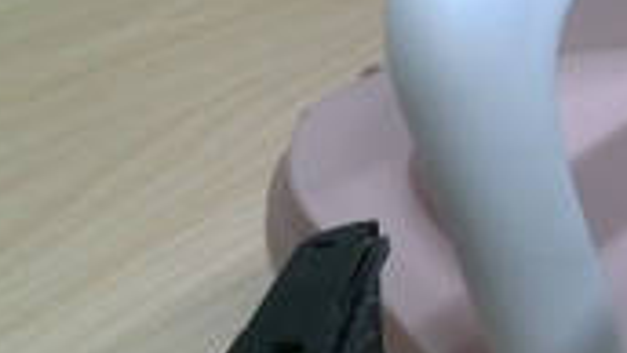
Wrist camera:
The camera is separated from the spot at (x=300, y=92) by 14.5 inches.
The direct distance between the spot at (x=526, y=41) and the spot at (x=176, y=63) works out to 11.7 inches.
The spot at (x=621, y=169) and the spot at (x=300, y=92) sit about 9.1 inches from each other.
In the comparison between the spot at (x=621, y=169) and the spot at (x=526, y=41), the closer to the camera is the spot at (x=526, y=41).
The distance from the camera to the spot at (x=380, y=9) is 16.2 inches.
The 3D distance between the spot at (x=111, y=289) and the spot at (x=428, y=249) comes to 7.7 inches.
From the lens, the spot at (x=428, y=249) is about 4.9 inches away.
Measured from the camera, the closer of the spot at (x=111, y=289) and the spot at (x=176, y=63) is the spot at (x=111, y=289).
